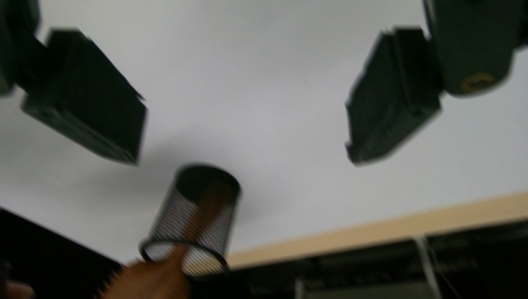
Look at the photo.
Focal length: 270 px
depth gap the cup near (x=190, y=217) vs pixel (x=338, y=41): 2.7 in
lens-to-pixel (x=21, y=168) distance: 14.4 in
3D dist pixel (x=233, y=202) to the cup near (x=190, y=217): 2.3 in
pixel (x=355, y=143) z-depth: 3.7 in
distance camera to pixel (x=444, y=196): 12.0 in
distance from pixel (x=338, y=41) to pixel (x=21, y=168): 17.1 in
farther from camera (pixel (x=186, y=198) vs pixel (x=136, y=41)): Pixel (x=186, y=198)
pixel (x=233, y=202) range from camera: 12.3 in
